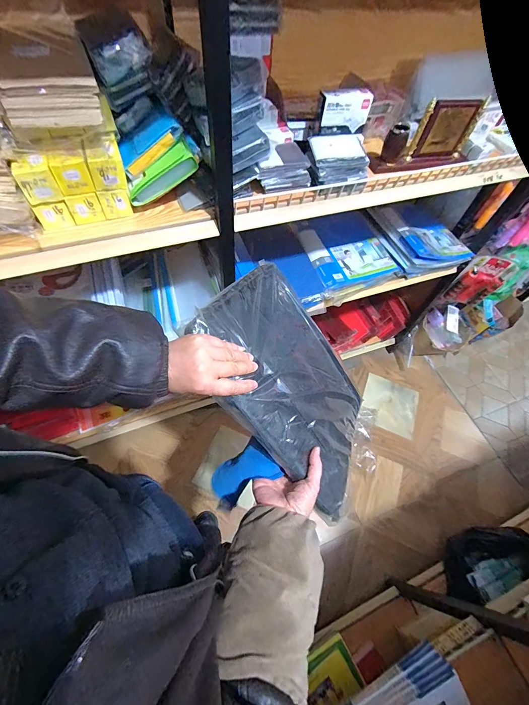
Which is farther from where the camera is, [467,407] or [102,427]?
[467,407]

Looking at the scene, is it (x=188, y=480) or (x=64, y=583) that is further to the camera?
(x=188, y=480)

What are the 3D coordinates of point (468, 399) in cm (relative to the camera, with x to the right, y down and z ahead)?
(98.4, 22.7, 145.4)

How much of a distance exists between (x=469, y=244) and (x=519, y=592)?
1.005m

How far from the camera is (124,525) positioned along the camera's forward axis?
0.278m

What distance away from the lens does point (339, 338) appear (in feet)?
4.539

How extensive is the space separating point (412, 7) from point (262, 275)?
0.666 metres

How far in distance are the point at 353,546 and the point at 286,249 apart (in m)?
1.082

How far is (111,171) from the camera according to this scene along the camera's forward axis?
1.668 ft

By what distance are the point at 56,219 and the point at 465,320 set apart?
1.710 metres

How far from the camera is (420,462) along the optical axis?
1298 mm

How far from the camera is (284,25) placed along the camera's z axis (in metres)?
0.597

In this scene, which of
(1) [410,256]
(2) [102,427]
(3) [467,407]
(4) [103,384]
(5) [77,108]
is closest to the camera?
(4) [103,384]

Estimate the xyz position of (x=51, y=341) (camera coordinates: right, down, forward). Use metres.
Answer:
(-0.204, -0.010, 0.289)

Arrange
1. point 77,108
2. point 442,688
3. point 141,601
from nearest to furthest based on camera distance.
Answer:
point 141,601
point 77,108
point 442,688

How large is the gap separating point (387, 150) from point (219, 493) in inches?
31.35

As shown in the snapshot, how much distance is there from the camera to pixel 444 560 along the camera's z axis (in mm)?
1047

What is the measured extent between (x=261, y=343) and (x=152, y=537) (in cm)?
28.0

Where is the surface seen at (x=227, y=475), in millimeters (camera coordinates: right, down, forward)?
(-61, 204, 502)

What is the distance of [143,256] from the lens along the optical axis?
0.892 metres

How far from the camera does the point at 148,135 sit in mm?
542

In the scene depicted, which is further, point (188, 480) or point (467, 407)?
point (467, 407)

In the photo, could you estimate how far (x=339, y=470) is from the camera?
490 mm
